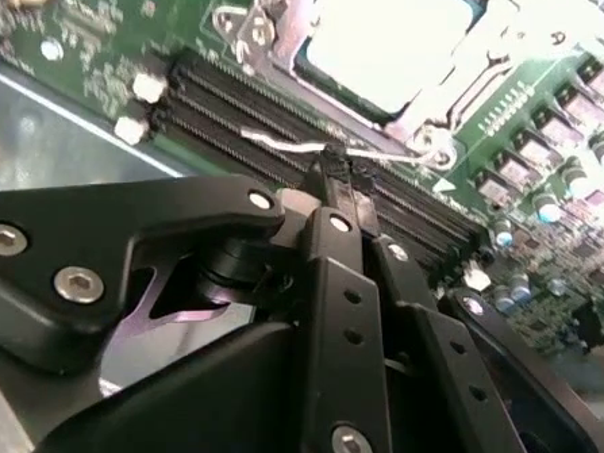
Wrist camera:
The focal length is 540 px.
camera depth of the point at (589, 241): 22 cm.
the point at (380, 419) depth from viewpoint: 7 cm.
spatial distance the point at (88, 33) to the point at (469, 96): 14 cm.
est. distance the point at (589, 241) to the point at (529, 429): 15 cm.
